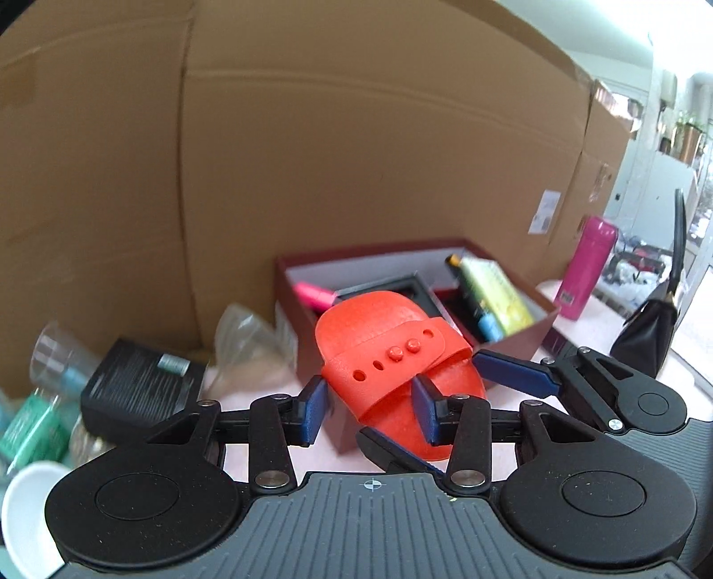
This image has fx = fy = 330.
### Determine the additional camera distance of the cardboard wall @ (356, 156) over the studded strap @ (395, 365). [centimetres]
How much farther the cardboard wall @ (356, 156) is than the studded strap @ (395, 365) from the camera: 16.5 centimeters.

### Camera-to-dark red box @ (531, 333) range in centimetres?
The camera is separated from the dark red box @ (531, 333) by 33.8 centimeters.

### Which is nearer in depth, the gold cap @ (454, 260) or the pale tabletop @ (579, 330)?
For the gold cap @ (454, 260) versus the pale tabletop @ (579, 330), closer to the camera is the gold cap.

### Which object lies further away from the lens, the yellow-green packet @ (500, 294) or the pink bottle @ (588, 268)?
Seen from the camera, of the yellow-green packet @ (500, 294) and the pink bottle @ (588, 268) the further one is the pink bottle.

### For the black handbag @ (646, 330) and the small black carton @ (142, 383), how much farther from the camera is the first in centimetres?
The distance from the camera to the black handbag @ (646, 330) exceeds that to the small black carton @ (142, 383) by 17.1 centimeters.

